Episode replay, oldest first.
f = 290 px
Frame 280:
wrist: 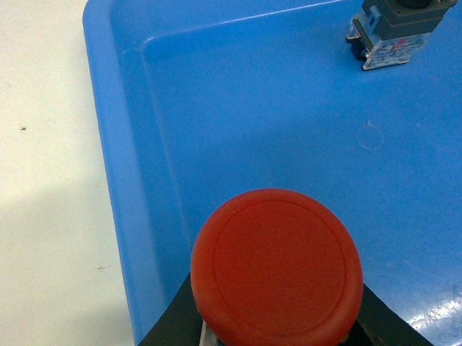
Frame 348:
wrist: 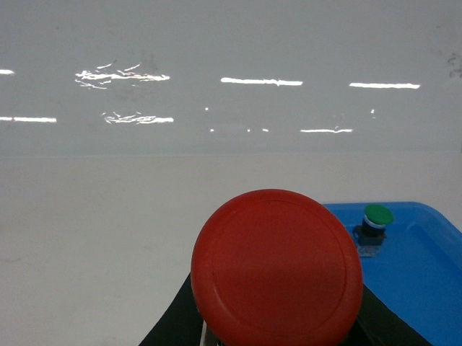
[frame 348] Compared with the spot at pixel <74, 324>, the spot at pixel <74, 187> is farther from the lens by eighteen centimetres.
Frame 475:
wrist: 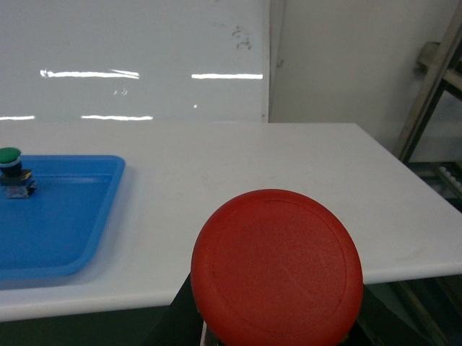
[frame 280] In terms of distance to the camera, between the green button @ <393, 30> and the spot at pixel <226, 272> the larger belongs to the green button @ <393, 30>.
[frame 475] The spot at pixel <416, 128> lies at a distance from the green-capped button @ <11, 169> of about one hundred twenty centimetres.
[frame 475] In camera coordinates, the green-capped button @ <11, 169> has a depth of forty-three centimetres.
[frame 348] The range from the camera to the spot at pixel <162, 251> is forty centimetres.
